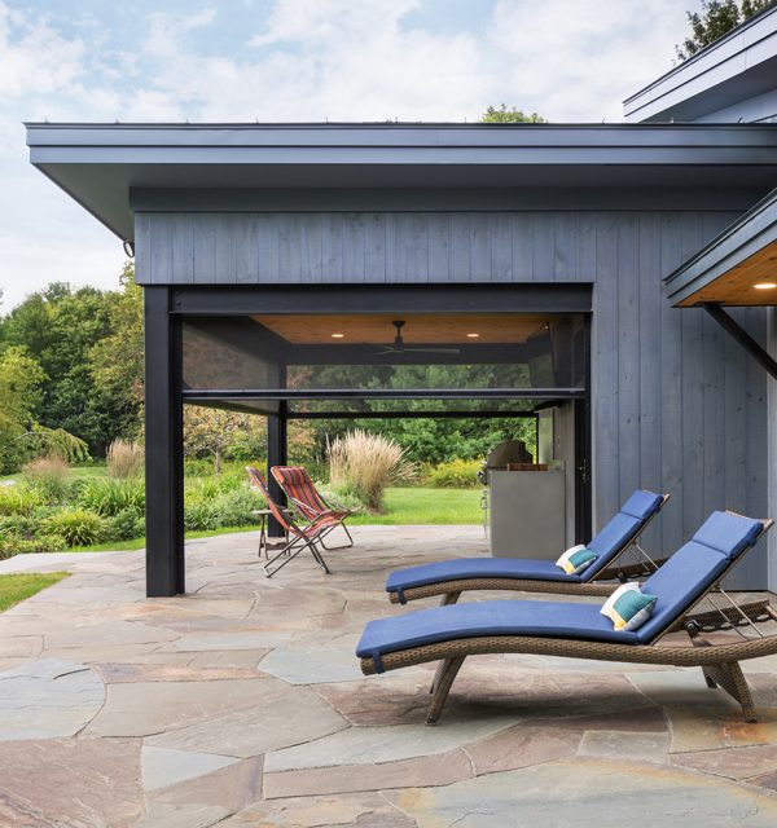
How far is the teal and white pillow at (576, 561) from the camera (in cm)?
549.2
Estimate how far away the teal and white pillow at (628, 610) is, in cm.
400.0
